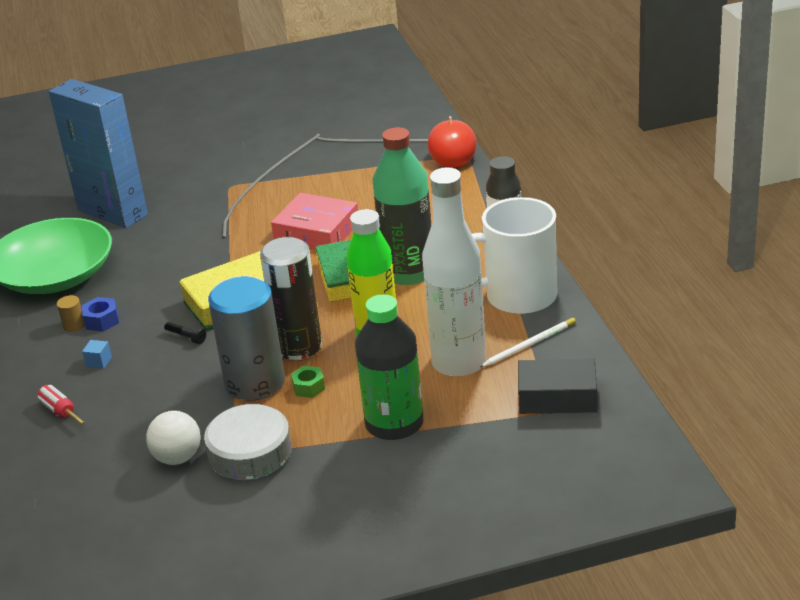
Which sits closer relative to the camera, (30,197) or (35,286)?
(35,286)

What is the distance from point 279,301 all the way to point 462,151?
0.447 meters

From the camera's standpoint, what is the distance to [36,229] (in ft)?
5.876

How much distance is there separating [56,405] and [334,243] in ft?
1.302

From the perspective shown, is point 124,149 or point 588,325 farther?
point 124,149

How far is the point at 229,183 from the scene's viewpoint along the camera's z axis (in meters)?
1.907

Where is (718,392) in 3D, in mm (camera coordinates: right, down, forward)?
(636, 185, 2815)

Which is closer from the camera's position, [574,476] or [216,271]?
[574,476]

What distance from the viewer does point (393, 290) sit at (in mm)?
1558

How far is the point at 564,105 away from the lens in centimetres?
388.3

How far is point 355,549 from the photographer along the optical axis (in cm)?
131.5

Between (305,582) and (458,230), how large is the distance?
387 millimetres

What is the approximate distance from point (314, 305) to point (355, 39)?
837 mm

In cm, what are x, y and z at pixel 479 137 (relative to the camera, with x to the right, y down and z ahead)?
(21.3, -43.5, 377.2)

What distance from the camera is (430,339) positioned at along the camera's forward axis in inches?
59.69

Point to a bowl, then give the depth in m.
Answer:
[52,255], 1.784 m

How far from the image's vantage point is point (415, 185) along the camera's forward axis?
5.249ft

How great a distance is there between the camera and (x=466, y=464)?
4.593 ft
